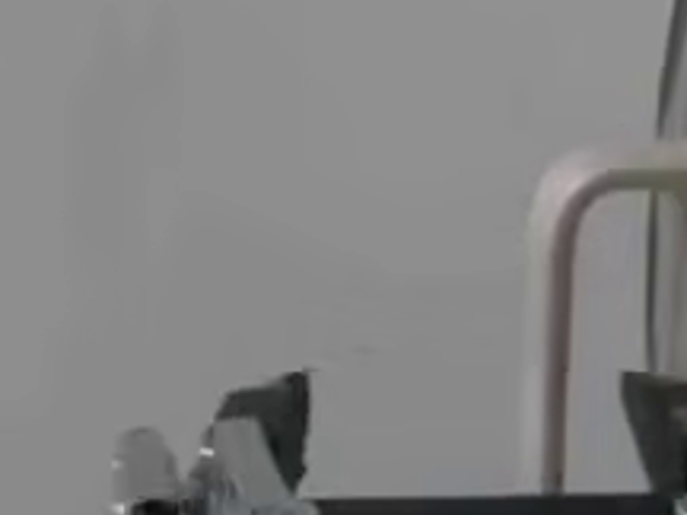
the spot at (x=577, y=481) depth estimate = 0.577 m
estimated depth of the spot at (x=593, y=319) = 0.560 m
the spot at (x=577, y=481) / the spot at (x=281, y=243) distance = 0.207 m
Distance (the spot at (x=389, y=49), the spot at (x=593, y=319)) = 0.181 m
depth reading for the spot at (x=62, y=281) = 0.561 m
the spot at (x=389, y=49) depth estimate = 0.530 m
